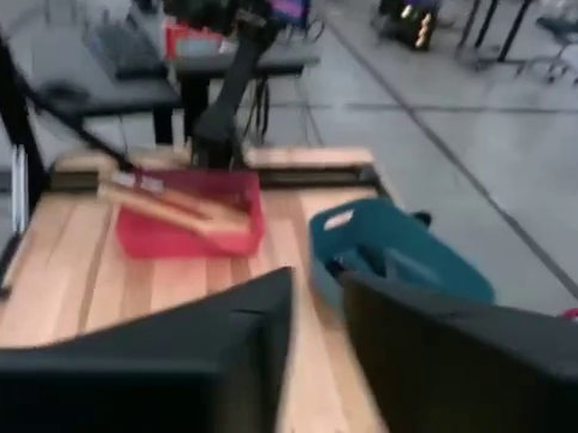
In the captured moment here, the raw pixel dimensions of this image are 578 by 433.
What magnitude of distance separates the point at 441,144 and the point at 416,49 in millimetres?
2410

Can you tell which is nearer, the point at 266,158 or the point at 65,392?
the point at 65,392

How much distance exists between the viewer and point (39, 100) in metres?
0.673

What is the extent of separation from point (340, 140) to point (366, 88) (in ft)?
3.732

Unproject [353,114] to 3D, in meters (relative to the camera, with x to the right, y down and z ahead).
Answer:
(0.551, -0.870, 3.346)

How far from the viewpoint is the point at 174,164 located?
0.913 metres

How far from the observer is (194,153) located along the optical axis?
0.863 metres

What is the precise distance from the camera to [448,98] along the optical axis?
382.7 cm

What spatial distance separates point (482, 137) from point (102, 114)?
312.0cm

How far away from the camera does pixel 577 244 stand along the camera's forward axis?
2.312 metres

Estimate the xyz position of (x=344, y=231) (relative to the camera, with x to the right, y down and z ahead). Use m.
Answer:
(0.103, 0.028, 0.718)

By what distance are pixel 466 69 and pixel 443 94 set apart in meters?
0.951

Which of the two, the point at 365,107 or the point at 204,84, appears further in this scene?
the point at 365,107

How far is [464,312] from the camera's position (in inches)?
2.46

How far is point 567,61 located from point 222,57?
5.466 metres

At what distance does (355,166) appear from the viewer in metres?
0.975

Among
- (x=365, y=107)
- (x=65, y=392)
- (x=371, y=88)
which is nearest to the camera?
(x=65, y=392)

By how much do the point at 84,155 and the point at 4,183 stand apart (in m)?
0.170

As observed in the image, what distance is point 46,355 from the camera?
39 mm

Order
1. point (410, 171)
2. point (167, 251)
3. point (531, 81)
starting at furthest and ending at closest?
point (531, 81) → point (410, 171) → point (167, 251)

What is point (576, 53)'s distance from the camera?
201.16 inches

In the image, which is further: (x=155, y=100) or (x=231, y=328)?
(x=155, y=100)

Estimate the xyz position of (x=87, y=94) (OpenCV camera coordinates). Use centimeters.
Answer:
(-51.2, -31.1, 98.5)
